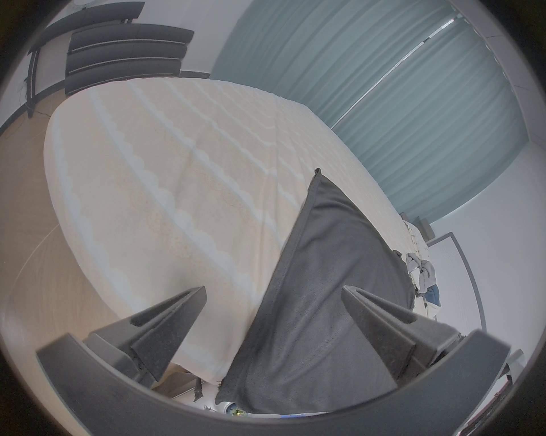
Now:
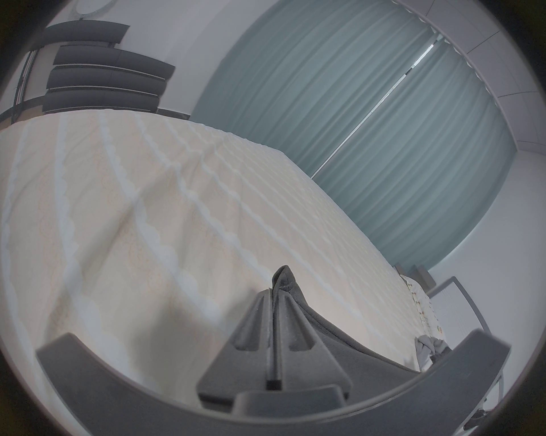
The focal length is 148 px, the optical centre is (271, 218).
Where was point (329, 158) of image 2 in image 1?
[346, 113]
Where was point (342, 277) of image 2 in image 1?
[352, 184]
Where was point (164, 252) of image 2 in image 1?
[289, 148]
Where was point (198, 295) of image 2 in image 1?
[303, 162]
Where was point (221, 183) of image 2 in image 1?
[289, 128]
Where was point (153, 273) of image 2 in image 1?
[290, 153]
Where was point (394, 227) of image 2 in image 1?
[401, 179]
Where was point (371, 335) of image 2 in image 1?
[368, 216]
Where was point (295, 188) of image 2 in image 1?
[321, 135]
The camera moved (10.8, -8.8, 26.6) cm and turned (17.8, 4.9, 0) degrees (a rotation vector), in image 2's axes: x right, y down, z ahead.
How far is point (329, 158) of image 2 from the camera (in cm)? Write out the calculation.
Match in image 1: (346, 113)
Lens distortion: too large to triangulate
Depth by eye ≈ 117.8 cm
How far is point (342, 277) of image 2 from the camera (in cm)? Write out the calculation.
Match in image 1: (352, 184)
Lens distortion: too large to triangulate
Depth by eye ≈ 28.5 cm
